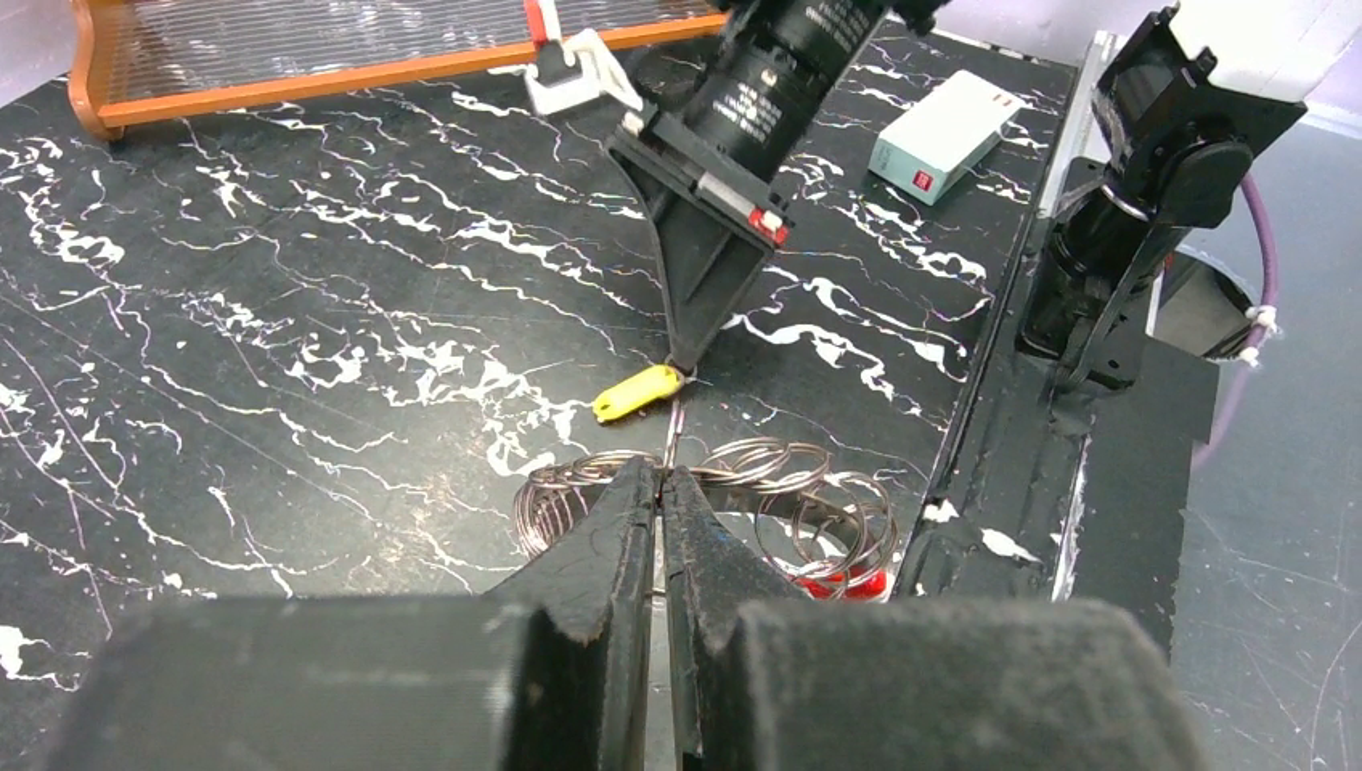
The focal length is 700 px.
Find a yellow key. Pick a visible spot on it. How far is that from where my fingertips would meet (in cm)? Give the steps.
Where the fingertips would meet: at (657, 475), depth ≈ 14.9 cm
Yellow key: at (659, 381), depth ≈ 38.3 cm
Ahead = object depth - fingertip depth = 38.3 - 14.9 = 23.4 cm
Right of the fingertips ≈ -0.3 cm
Down from the fingertips ≈ -2.4 cm
Distance = √(ahead² + right² + down²) = √(23.4² + (-0.3)² + (-2.4)²) = 23.5 cm
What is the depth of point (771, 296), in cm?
43.7
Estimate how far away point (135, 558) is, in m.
0.331
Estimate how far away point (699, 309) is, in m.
0.369
